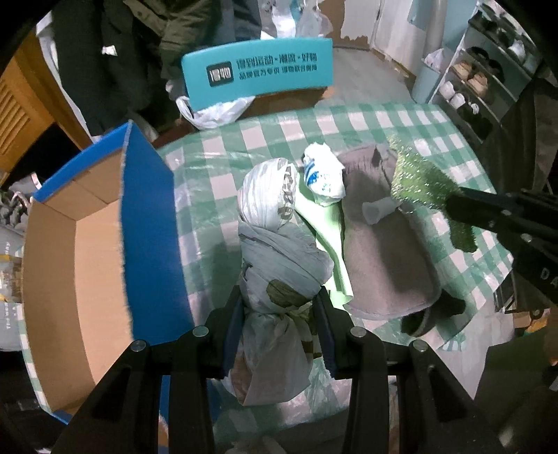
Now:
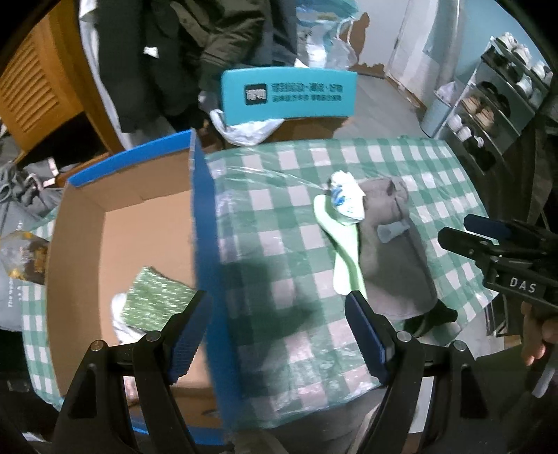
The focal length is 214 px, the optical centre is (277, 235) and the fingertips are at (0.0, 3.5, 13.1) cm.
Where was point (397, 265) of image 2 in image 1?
[390, 250]
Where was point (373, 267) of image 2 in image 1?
[360, 255]
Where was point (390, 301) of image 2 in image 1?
[382, 296]
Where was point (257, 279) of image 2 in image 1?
[219, 281]
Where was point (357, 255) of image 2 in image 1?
[341, 242]
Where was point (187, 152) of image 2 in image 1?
[123, 148]
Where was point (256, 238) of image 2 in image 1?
[216, 232]
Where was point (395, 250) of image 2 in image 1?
[386, 232]
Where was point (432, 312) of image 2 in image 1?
[435, 305]
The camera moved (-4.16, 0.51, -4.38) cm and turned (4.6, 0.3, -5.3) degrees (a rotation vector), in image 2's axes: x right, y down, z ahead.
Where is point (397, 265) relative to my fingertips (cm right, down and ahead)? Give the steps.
Same point in image 1: (390, 250)
Lens distortion: too large to triangulate
Depth by eye ~ 24.5 cm
Right of the camera ~ 15.6 cm
Down from the camera ~ 3.9 cm
Offset = (right, down, depth) - fingertips = (15.6, 3.9, 24.5) - (0.0, 3.5, 13.1) = (15.6, 0.4, 11.4) cm
If I closed now, would that point be between the fingertips? no
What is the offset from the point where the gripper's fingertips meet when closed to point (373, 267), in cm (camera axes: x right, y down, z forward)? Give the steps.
Same point in image 1: (360, 255)
Lens distortion: too large to triangulate
Depth by eye ~ 25.5 cm
Right of the camera ~ 12.4 cm
Down from the camera ~ 4.2 cm
Offset = (right, down, depth) - fingertips = (12.4, 4.2, 25.5) - (0.0, 3.5, 13.1) = (12.4, 0.7, 12.4) cm
If I closed now, would that point be between the fingertips? no
